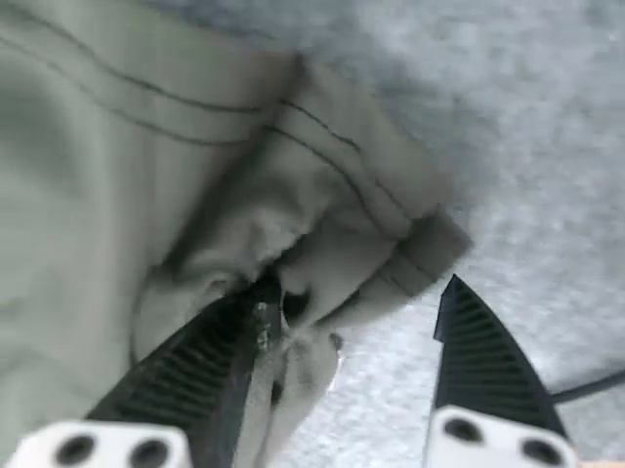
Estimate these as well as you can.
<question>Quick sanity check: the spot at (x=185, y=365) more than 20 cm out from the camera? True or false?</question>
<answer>false</answer>
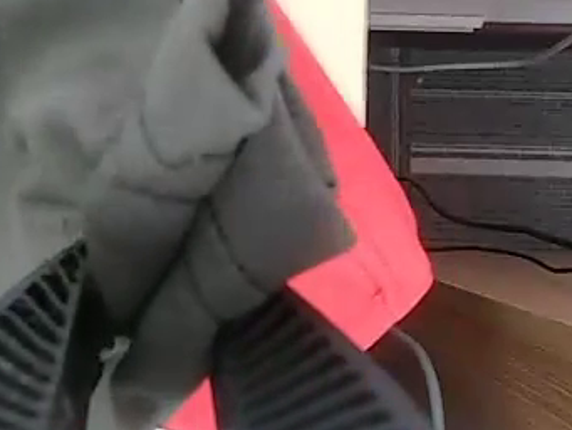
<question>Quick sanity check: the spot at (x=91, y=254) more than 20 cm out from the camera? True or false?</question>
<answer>false</answer>
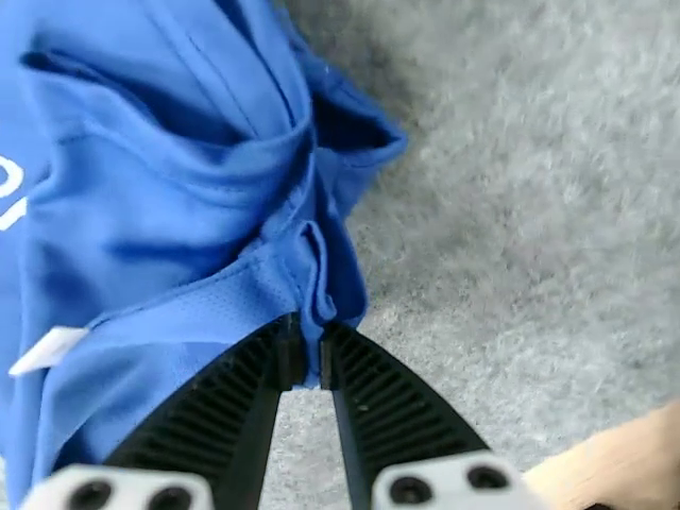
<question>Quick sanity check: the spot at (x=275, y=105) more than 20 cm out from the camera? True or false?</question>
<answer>false</answer>
